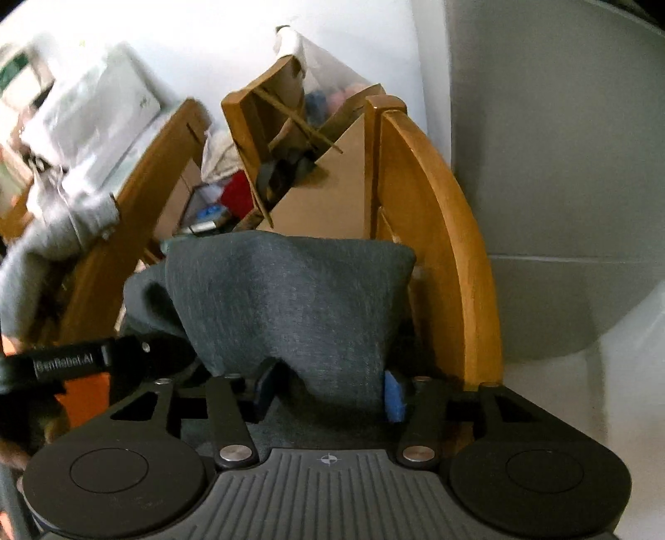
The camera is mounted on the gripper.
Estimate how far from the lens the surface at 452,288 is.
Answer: About 15.1 centimeters from the camera.
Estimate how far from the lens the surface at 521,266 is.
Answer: About 41.6 centimeters from the camera.
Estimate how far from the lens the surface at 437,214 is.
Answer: About 16.9 centimeters from the camera.
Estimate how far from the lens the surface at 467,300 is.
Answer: About 13.7 centimeters from the camera.
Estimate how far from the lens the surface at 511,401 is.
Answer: About 7.5 centimeters from the camera.
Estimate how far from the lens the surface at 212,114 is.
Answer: About 81.4 centimeters from the camera.
